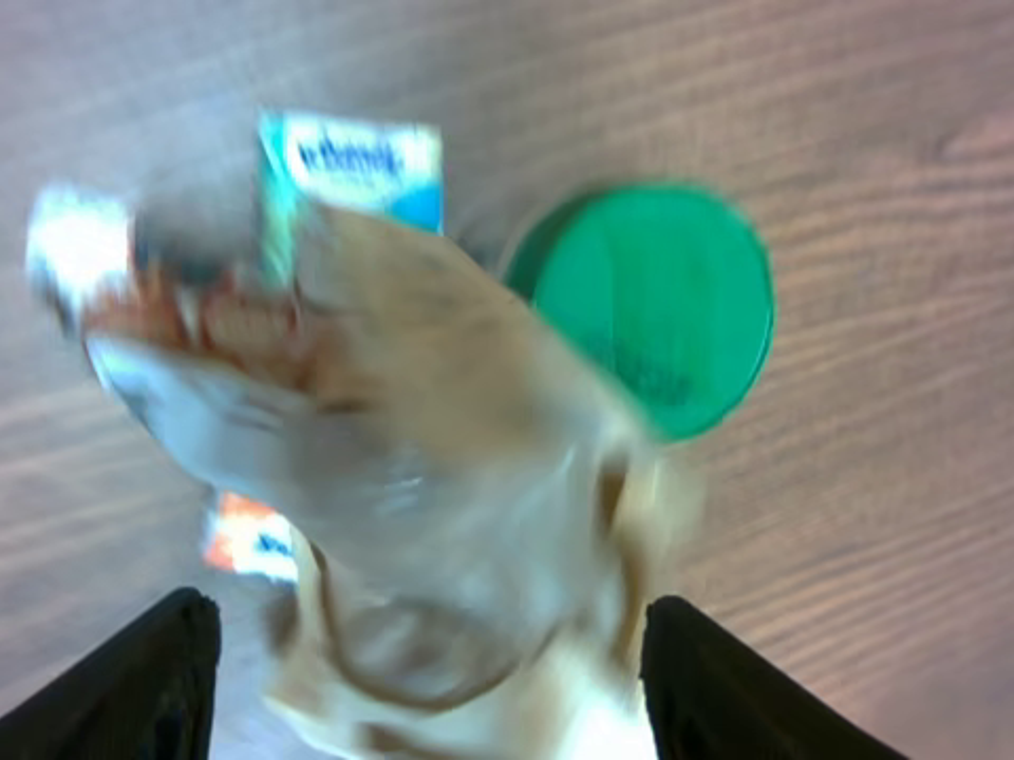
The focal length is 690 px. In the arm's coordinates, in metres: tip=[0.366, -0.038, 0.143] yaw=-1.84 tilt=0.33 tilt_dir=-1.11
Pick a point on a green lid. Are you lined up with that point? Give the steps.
Green lid: at (636, 267)
Where the gripper would land: (340, 391)
Offset right in the image: about 0.062 m
Offset up in the image: about 0.046 m
Image right, in the arm's axes = (cos(yaw), sin(yaw)) = (cos(-1.84), sin(-1.84)) = (-0.266, -0.964)
Image up, in the arm's axes = (-sin(yaw), cos(yaw)) = (0.964, -0.266)
Move = offset right * image right + offset up * image up = 0.062 * (-0.266, -0.964) + 0.046 * (0.964, -0.266) = (0.028, -0.072) m
Goal = tip + move = (0.366, -0.038) + (0.028, -0.072) = (0.394, -0.110) m
Distance to move = sqrt(0.028^2 + (-0.072)^2) = 0.077 m
Lined up (within 0.02 m)? 0.077 >= 0.02, so no
